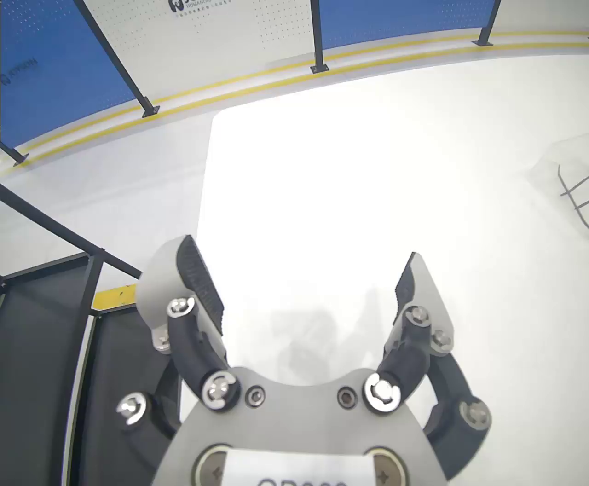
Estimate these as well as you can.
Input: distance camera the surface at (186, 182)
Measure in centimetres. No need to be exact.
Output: Somewhere near 126 cm.
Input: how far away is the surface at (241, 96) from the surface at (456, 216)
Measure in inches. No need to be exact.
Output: They're about 72 in apart.
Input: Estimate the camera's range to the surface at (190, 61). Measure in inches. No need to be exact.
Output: That's 55 in.
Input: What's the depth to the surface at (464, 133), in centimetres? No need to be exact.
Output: Roughly 27 cm.
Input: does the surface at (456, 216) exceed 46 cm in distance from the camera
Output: no
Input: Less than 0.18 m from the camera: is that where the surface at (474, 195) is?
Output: no
